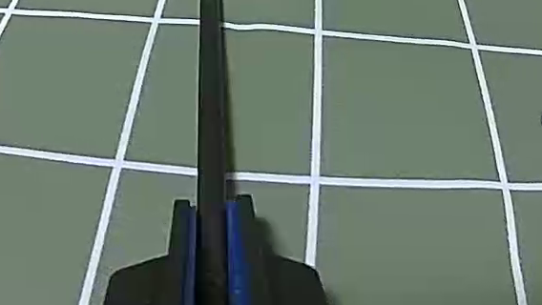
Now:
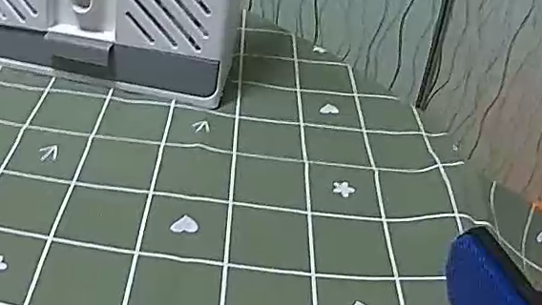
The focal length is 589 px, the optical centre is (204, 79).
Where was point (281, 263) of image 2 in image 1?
[416, 28]
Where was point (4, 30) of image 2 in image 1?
out of view
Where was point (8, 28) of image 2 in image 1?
out of view
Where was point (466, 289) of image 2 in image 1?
on the gripper
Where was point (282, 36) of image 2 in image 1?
out of view
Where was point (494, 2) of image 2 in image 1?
out of view
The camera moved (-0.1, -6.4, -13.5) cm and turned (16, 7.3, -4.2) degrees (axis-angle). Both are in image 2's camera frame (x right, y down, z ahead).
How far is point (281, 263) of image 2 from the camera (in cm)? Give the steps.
Same point in image 1: (416, 28)
Lens distortion: too large to triangulate
Depth by eye: about 31.0 cm
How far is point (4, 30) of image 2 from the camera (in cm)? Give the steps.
Same point in image 1: out of view, so can't triangulate
Depth by eye: about 44.5 cm
